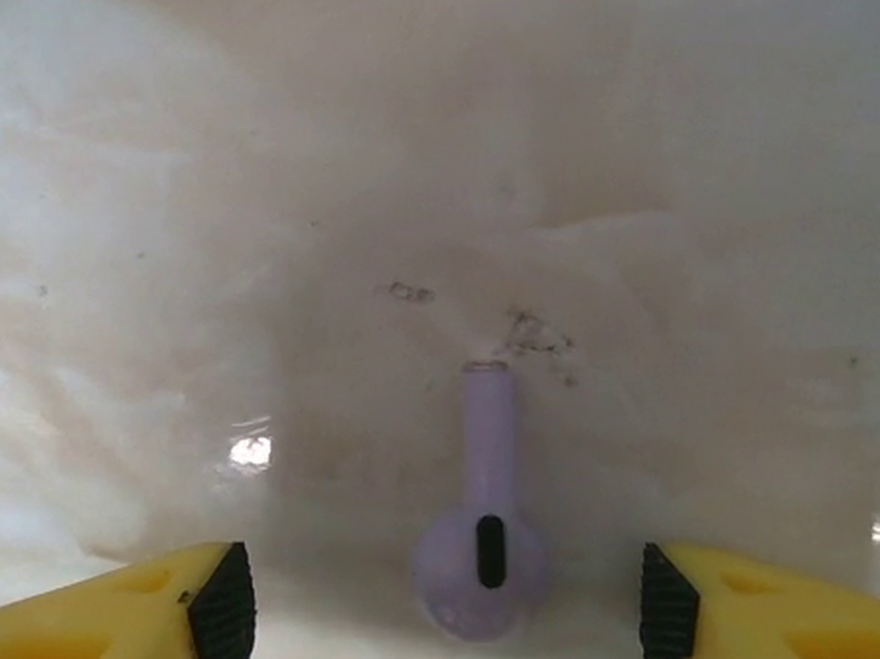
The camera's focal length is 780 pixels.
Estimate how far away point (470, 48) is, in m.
0.084
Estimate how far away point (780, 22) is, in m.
0.077
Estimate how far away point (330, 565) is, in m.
0.102
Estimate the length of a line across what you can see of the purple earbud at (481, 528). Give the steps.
Real size ~ 3.3 cm
Edge pixels: (481, 364), (481, 640)
Size in pixels = 640 - 364 = 276 px
